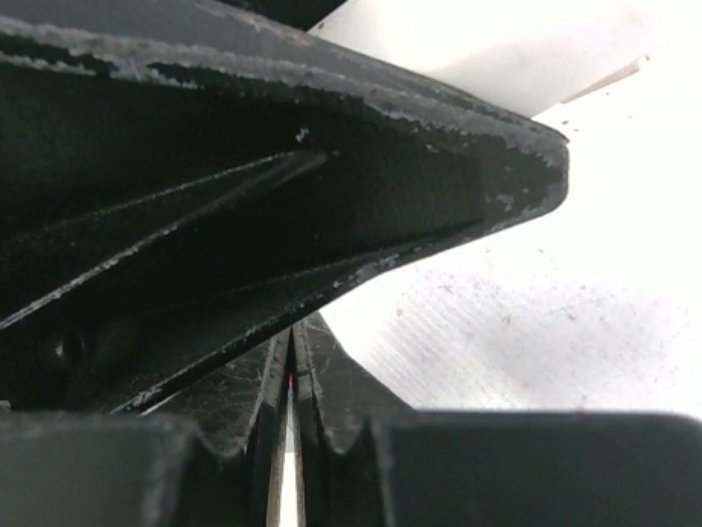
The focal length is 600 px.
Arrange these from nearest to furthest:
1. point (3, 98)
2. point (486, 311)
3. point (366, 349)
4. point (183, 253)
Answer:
point (3, 98) → point (183, 253) → point (486, 311) → point (366, 349)

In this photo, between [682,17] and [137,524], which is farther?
[682,17]

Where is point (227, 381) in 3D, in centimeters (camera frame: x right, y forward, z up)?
(-1.9, 9.2, -1.8)

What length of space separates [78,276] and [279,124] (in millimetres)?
30

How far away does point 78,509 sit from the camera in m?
0.030

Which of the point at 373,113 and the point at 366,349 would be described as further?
the point at 366,349

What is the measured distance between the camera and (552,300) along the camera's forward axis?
196 millimetres

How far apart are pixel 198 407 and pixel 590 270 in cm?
14.6

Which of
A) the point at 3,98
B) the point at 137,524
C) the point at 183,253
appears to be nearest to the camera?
the point at 137,524

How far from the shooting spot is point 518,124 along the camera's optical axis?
2.97 inches

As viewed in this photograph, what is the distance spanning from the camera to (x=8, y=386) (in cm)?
7.3

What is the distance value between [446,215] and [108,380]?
5.3 centimetres

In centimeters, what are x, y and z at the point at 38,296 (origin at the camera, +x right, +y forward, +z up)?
(-3.7, 6.9, -0.4)

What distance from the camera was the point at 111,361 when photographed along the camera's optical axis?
85mm

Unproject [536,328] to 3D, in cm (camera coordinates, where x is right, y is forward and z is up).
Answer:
(5.9, 19.6, -2.0)

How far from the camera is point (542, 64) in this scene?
0.075 m

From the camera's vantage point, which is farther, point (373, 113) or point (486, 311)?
point (486, 311)

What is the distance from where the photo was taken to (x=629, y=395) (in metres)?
0.178

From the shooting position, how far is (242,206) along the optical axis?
0.073 metres

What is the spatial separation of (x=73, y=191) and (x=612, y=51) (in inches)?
2.65

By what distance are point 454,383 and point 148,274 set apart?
0.147 m

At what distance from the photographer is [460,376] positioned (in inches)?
8.15
